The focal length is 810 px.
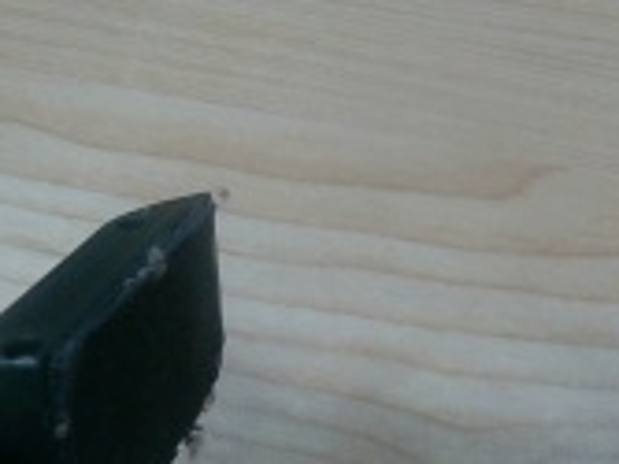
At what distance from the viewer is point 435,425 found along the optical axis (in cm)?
13.3

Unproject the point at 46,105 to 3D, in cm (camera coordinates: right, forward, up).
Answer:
(-5.5, 18.4, 2.7)

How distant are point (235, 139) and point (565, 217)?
0.237ft

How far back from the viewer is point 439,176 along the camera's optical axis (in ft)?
0.560

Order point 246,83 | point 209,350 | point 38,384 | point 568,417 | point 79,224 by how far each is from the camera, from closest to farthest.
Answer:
point 38,384 → point 209,350 → point 568,417 → point 79,224 → point 246,83

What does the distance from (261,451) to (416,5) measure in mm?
131

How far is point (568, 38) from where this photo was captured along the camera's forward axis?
20.5cm

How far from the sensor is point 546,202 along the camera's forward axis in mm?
166

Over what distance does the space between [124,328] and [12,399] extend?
0.012 meters

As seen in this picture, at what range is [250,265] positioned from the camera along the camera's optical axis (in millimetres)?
155

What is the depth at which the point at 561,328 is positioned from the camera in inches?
5.71

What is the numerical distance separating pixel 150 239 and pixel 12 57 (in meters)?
0.125

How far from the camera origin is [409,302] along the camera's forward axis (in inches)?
5.88

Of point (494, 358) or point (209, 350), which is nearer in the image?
point (209, 350)

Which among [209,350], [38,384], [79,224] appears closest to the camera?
[38,384]

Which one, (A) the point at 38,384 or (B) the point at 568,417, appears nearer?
(A) the point at 38,384

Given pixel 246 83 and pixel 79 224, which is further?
pixel 246 83

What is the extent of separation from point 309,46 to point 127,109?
46 millimetres

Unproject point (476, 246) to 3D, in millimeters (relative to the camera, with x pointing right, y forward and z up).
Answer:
(33, 158, -3)

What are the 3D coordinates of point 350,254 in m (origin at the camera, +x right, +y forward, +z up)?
(0.008, 0.157, -0.004)

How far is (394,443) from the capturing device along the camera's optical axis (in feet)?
0.429

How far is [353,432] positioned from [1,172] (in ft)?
0.293

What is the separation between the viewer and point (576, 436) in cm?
13.1
